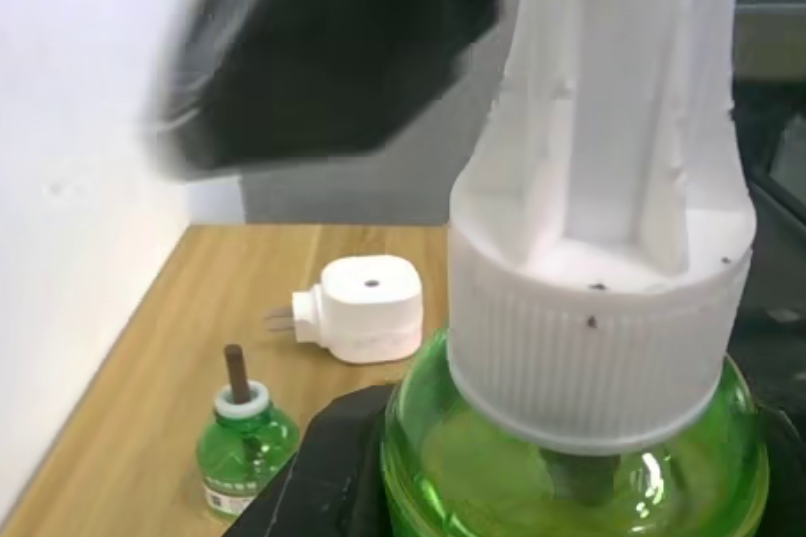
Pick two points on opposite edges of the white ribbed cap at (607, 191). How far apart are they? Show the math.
Actual size ≈ 2.5 cm
Edges: (453, 191), (746, 191)
Size in pixels = 746 − 453 = 293 px
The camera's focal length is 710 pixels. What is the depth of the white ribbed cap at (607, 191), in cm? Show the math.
Depth = focal length × actual size / size in pixels = 710 × 2.5 / 293 = 6.1 cm
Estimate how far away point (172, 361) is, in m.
0.41
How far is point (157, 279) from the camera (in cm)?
48.7
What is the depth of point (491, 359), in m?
0.06
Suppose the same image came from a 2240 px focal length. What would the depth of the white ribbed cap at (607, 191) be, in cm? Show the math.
Depth = focal length × actual size / size in pixels = 2240 × 2.5 / 293 = 19.1 cm
